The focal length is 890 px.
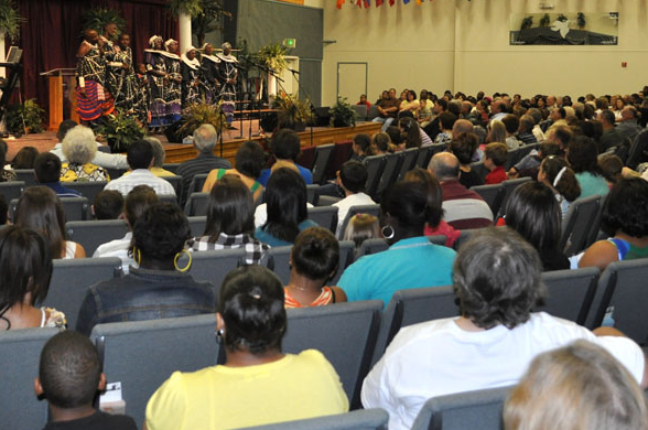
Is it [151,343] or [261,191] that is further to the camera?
[261,191]

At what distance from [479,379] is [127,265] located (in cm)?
188

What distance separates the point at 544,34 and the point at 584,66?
1131 millimetres

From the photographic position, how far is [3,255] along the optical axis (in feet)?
8.87

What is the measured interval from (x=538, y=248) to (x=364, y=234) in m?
0.77

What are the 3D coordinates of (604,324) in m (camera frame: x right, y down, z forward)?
(1.10, 0.43, 3.59)

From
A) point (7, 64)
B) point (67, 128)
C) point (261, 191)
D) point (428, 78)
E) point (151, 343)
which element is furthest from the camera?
point (428, 78)

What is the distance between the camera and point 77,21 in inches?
561

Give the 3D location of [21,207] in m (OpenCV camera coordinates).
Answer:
(-1.22, -0.03, 3.58)

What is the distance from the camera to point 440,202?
3.91 m

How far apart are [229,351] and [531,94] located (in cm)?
1902

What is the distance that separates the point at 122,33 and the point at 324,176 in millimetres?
7175

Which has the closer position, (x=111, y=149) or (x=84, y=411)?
(x=84, y=411)

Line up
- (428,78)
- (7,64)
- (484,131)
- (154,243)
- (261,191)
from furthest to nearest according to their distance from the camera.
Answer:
1. (428,78)
2. (7,64)
3. (484,131)
4. (261,191)
5. (154,243)

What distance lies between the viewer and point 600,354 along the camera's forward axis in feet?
4.57

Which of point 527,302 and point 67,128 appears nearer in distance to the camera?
point 527,302

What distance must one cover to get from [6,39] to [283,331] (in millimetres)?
12058

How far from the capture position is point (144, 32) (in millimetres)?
15742

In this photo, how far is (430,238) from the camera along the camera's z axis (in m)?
3.83

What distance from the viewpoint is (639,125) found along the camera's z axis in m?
13.1

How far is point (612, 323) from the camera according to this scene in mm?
3647

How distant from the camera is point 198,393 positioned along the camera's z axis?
2014mm

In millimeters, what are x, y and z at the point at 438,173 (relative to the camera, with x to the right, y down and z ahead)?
(673, -247, 5287)
